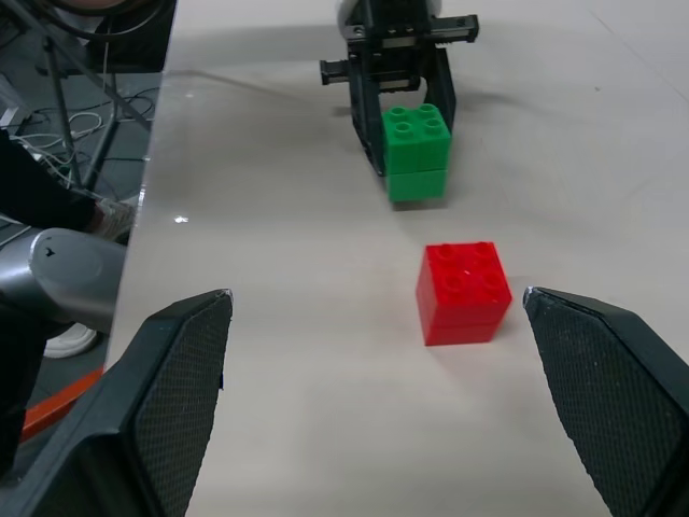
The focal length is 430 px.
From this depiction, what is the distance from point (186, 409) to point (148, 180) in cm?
23.2

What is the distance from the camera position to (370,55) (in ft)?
0.823

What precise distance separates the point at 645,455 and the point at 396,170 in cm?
17.7

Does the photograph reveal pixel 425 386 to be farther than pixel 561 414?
Yes

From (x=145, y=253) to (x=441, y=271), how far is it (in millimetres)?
160

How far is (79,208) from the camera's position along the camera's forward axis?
1.059 m

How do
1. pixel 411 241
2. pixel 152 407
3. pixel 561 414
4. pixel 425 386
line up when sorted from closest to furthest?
pixel 152 407 → pixel 561 414 → pixel 425 386 → pixel 411 241

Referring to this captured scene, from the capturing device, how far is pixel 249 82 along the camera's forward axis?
33.0cm

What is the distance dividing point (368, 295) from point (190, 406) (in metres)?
0.144

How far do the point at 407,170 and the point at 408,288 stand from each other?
0.062m

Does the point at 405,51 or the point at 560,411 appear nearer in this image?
the point at 560,411

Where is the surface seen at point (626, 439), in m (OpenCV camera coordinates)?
(0.046, 0.029, 0.068)

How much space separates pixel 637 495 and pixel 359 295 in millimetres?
152

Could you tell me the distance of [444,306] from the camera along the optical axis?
0.554ft

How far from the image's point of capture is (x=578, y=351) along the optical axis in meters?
0.081

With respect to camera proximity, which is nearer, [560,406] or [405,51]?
[560,406]

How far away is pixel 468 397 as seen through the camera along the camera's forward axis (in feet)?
0.582

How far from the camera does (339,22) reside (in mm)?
257

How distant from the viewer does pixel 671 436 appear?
0.061 metres

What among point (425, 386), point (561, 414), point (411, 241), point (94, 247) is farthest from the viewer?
point (94, 247)

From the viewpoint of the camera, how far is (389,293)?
0.212 metres

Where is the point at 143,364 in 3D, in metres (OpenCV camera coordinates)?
(-0.029, 0.016, 0.064)

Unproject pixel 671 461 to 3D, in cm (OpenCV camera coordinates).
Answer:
(4.8, 2.9, 6.1)
